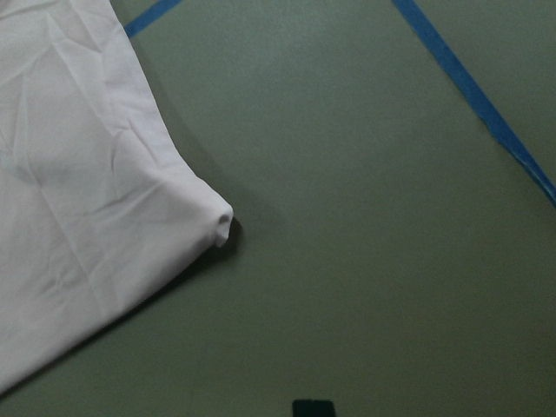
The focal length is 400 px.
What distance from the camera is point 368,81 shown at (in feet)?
0.769

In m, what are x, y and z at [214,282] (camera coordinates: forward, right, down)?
(0.239, -0.039, 0.045)

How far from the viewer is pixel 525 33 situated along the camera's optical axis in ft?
0.723

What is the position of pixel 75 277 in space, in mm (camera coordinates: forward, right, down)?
(254, -129, 45)

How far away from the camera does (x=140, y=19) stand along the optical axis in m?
0.269

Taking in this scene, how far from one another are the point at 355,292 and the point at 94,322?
16.1 cm

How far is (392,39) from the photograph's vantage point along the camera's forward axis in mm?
234

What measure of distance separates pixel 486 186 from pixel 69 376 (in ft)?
0.885

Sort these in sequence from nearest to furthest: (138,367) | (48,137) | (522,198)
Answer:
1. (522,198)
2. (138,367)
3. (48,137)

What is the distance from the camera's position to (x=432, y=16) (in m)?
0.231

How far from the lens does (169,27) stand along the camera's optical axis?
26.3 cm

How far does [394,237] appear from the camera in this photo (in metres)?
0.222

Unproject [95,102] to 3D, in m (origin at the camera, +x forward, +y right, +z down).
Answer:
(0.256, -0.117, -0.067)

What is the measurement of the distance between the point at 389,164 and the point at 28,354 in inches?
9.84

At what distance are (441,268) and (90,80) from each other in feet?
0.794

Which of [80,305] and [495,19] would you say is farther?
[80,305]

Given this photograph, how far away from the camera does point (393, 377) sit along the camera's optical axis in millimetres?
214

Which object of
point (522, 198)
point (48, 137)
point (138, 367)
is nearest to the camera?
point (522, 198)

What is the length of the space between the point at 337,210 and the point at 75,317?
0.176 meters

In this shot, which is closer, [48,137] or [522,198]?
[522,198]

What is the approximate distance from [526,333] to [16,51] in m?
0.358

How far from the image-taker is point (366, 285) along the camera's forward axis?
22.2 centimetres

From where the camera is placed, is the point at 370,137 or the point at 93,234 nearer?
the point at 370,137
